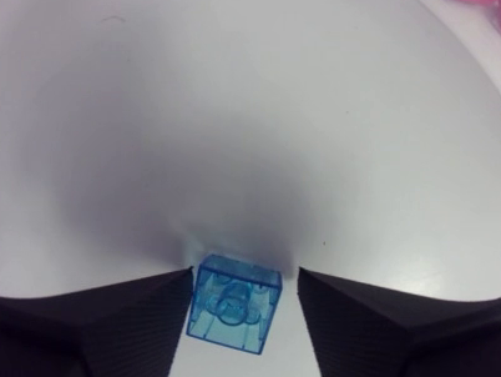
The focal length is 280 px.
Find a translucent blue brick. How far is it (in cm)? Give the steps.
Location: (239, 286)
Endpoints: (194, 293), (273, 314)
Apparent size = sqrt((273 - 194)^2 + (314 - 293)^2) = 82 px
Physical size ≈ 3.1 cm
Depth = focal length * physical size / apparent size = 280 * 3.1 / 82 = 10.6 cm
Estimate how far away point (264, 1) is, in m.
0.113
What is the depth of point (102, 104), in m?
0.123
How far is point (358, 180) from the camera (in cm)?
11.5
